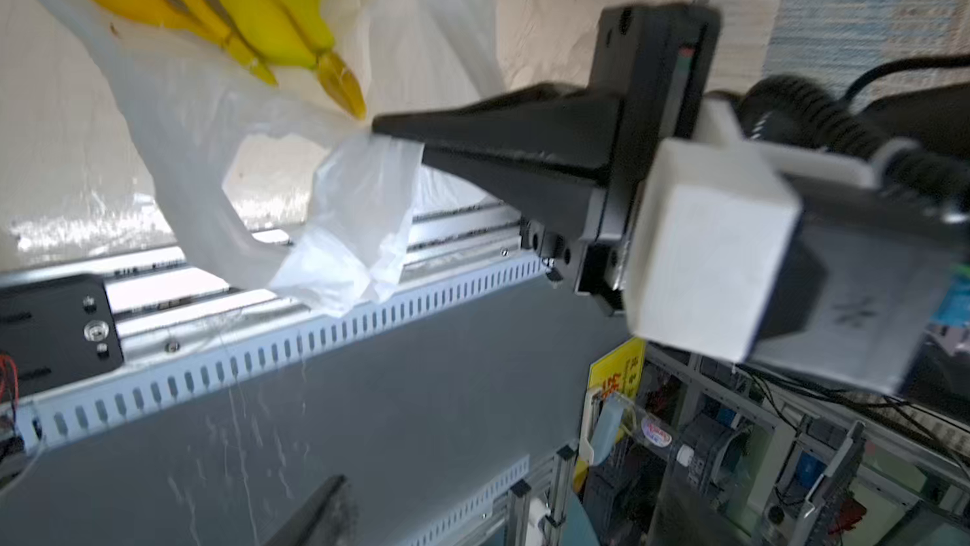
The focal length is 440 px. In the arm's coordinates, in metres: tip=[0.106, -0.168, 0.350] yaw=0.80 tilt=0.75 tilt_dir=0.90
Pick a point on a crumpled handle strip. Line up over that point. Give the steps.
Crumpled handle strip: at (353, 223)
Where the gripper would land: (199, 186)
Gap right in the picture ≈ 0.010 m
Gap up in the picture ≈ 0.035 m (as if seen from straight overhead; perspective puts the point's pixel below the landing spot)
Picture right, in the arm's axes = (cos(yaw), sin(yaw)) = (cos(0.80), sin(0.80)) = (0.697, 0.717)
Picture up, in the arm's axes = (-sin(yaw), cos(yaw)) = (-0.717, 0.697)
Move = gap right * picture right + gap up * picture up = 0.010 * (0.697, 0.717) + 0.035 * (-0.717, 0.697) = (-0.018, 0.032) m
Goal = tip + move = (0.106, -0.168) + (-0.018, 0.032) = (0.088, -0.136) m
Distance to move = sqrt((-0.018)^2 + 0.032^2) = 0.037 m
Lined up before the move (within 0.02 m)? 0.037 >= 0.02, so no
